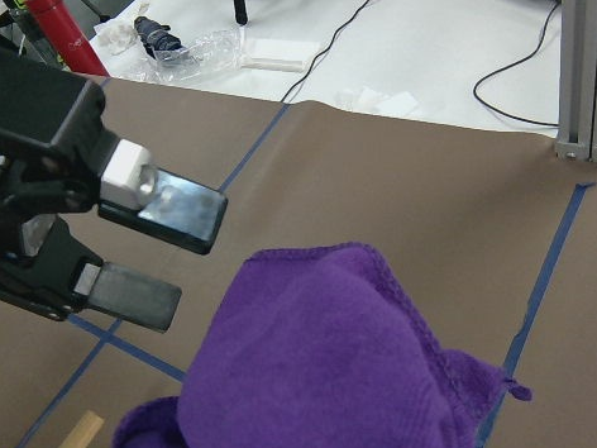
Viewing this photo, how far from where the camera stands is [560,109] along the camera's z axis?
569mm

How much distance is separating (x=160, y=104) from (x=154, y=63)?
0.288m

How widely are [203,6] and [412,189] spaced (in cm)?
88.9

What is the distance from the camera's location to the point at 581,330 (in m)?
0.495

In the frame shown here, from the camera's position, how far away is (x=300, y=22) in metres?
1.159

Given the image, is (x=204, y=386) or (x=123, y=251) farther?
(x=123, y=251)

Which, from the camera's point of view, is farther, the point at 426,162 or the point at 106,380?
the point at 426,162

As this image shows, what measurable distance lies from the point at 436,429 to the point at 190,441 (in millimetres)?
78

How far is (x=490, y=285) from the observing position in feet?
1.794

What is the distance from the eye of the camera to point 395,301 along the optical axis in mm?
200

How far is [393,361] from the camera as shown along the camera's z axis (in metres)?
0.175

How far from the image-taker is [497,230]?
1.912 ft

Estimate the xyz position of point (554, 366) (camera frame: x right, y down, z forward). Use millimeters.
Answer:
(208, 116, 482)

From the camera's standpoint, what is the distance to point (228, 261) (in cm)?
66.6

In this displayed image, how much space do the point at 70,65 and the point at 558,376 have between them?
1061 mm

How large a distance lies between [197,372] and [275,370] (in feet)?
0.104

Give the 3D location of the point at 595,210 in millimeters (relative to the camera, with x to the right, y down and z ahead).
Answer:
(282, -13, 563)

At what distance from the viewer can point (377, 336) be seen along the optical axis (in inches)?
7.06

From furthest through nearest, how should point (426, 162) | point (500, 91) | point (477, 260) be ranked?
point (500, 91) > point (426, 162) > point (477, 260)

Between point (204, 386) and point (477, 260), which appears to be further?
point (477, 260)

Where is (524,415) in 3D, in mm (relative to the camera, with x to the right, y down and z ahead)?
(177, 151, 465)

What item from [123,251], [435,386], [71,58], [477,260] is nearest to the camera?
[435,386]

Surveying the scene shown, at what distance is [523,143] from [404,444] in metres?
0.551
